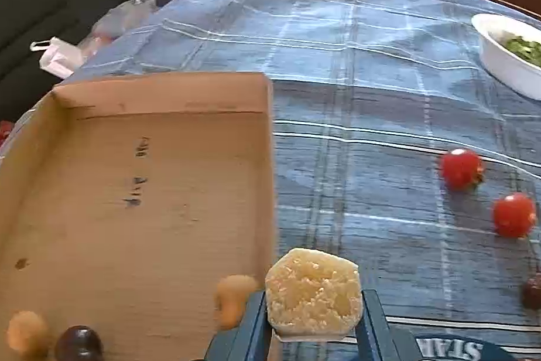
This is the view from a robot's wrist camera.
> Suppose you stand behind the camera facing the same way. Which shoulder, left or right, is the blue plaid cloth seen at (380, 78) closer to?
Right.
> If the image is cropped to the columns between its right edge and the dark round fruit seen at (77, 351)'s center, is the pale chunk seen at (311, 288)'s center inside the crop?
Yes.
> If you scatter-plot the objects' pixel coordinates on matplotlib's default y-up axes without inverting them, which of the pale chunk or the dark round fruit seen at (77, 351) is plotted higher?
The dark round fruit.
> With x increasing rightward, is the step dx from the image centre to the blue plaid cloth seen at (380, 78) positive?
Yes.
> Between saying the dark round fruit seen at (77, 351) is on the photo's right and saying it is on the photo's left, which is the mistake, the second or the first?
The first.
> Suppose the left side of the image were blacked out. Would the part of the cardboard tray seen at (132, 192) be hidden?
Yes.
